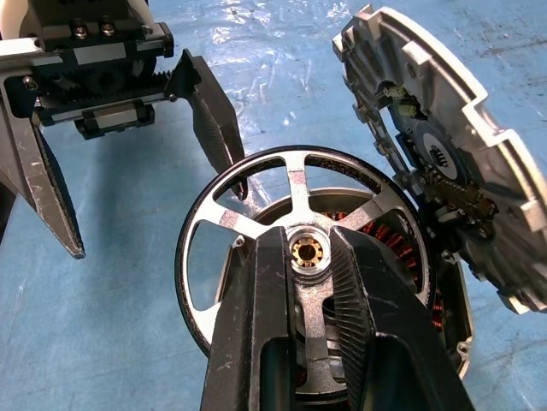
[request] How much depth separates point 127,388 from point 106,280? Use a full sentence.
[reply] The camera's distance to point 106,280 is greater than its distance to point 127,388 by 30 mm.
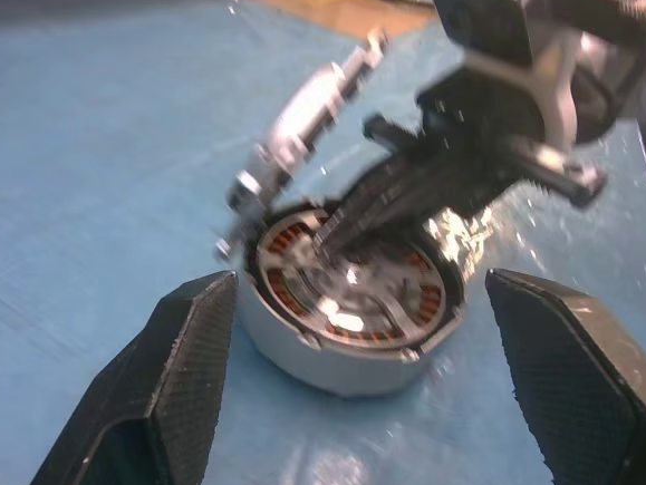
[request] How much depth separates point 186,372 from point 256,188? Use a full sentence.
[reply] The camera's distance to point 256,188 is greater than its distance to point 186,372 by 87 mm.
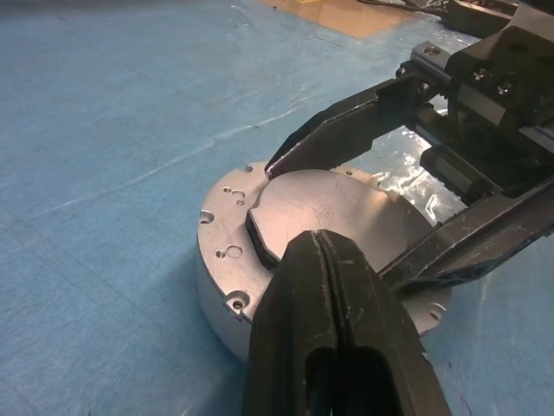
[request] How much depth separates point 459,346 from point 297,58? Use a full sentence.
[reply] The camera's distance to point 297,58 is greater than its distance to point 459,346 by 224 mm.
